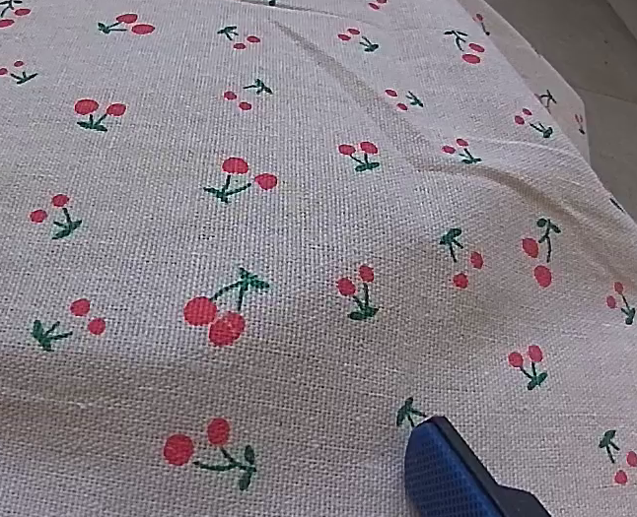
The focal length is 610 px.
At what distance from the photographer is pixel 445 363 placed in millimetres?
132

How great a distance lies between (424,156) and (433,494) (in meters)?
0.095

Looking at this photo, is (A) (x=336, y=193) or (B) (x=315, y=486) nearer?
(B) (x=315, y=486)

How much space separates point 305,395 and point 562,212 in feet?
0.311

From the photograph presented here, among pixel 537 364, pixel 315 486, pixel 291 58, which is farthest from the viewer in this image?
pixel 291 58

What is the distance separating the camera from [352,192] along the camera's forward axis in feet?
0.508

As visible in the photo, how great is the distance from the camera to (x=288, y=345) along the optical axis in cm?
12.4

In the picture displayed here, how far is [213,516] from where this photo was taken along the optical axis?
0.343ft

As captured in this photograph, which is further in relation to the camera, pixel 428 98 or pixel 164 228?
pixel 428 98

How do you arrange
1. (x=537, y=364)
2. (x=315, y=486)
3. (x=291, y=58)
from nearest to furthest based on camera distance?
(x=315, y=486)
(x=537, y=364)
(x=291, y=58)

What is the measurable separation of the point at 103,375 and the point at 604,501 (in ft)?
0.379

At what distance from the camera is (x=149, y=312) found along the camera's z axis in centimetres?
12.1

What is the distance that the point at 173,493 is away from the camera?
0.345 feet

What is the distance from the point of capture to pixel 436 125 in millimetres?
176

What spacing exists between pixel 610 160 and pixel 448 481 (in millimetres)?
654

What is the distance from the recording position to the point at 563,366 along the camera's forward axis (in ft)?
0.459

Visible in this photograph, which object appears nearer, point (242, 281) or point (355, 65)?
point (242, 281)

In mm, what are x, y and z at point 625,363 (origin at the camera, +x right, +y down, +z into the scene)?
(83, 27, 146)

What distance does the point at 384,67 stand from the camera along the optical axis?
0.189m

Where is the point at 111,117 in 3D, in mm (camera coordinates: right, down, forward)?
(-55, -39, 154)

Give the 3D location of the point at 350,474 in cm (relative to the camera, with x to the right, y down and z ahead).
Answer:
(0.8, 4.2, 11.4)

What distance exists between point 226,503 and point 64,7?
0.557ft

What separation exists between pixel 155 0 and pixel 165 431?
0.495ft
